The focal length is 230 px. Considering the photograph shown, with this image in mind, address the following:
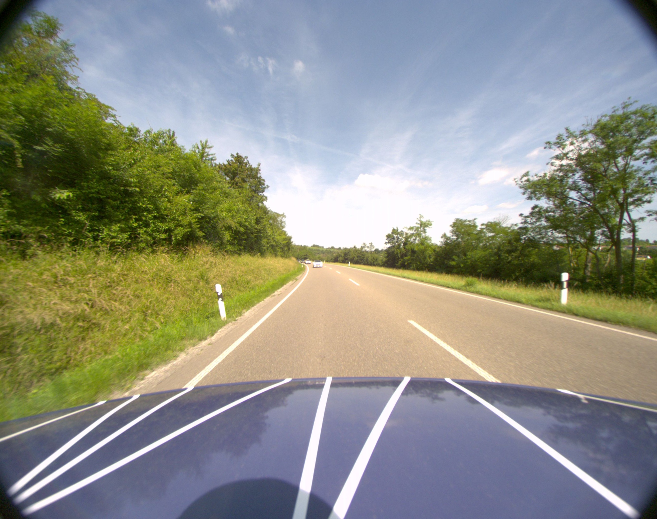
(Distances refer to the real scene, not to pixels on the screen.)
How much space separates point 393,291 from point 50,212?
12319mm

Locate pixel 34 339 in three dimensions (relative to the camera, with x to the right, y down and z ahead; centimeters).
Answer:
(-490, 129, 383)

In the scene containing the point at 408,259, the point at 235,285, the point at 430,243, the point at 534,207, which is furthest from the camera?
the point at 408,259

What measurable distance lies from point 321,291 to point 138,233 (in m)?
7.99

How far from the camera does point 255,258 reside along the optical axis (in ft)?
69.8

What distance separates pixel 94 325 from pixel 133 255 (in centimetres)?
468

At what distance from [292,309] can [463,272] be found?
1465 inches

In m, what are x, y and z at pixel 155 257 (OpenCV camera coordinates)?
(-6.15, -0.16, 8.14)

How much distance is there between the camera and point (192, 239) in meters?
12.6

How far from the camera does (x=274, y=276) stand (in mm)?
20181

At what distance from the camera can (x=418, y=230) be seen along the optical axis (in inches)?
1885

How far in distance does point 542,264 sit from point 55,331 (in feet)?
119

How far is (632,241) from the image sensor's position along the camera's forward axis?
1831cm

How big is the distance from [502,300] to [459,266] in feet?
112

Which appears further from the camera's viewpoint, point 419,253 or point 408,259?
point 408,259

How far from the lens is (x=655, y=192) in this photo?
1388cm

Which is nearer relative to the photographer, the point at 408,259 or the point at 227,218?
the point at 227,218

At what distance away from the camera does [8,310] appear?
414 centimetres

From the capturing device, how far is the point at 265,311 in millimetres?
7863

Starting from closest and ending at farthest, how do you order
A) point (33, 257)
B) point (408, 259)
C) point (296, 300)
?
1. point (33, 257)
2. point (296, 300)
3. point (408, 259)

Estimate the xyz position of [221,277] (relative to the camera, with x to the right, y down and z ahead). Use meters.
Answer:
(-5.70, 0.82, 12.17)

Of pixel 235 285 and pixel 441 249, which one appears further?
pixel 441 249

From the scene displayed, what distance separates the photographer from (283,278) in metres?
19.8
